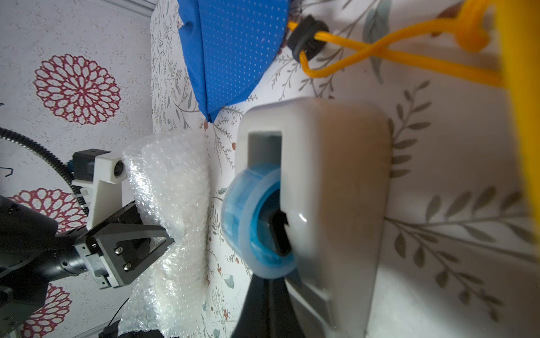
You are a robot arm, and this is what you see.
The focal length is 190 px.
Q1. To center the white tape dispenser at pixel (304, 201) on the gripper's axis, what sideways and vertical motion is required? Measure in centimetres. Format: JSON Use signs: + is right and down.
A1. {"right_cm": 1.2, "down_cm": -5.0}

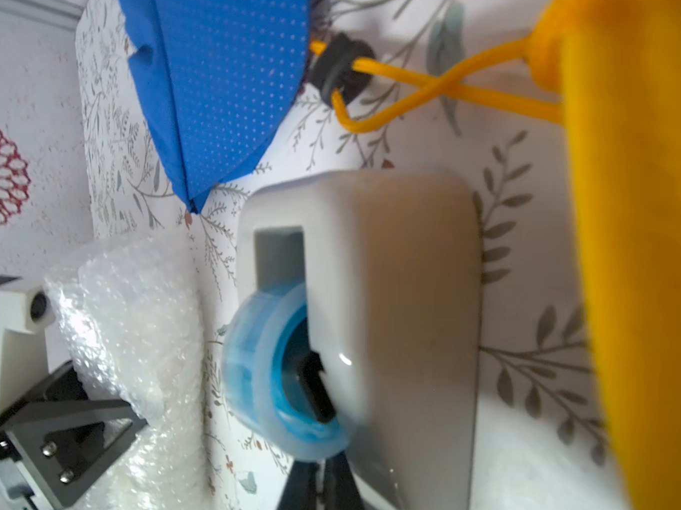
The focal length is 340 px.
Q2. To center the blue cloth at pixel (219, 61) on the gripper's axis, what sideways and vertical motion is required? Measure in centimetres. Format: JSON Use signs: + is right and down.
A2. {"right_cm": -4.6, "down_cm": -10.2}

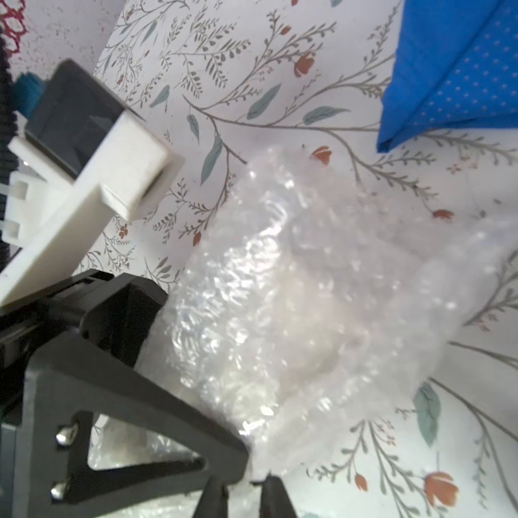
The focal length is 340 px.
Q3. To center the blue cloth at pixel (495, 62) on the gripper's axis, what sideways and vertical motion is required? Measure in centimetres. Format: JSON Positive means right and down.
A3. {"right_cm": 9.8, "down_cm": -10.6}

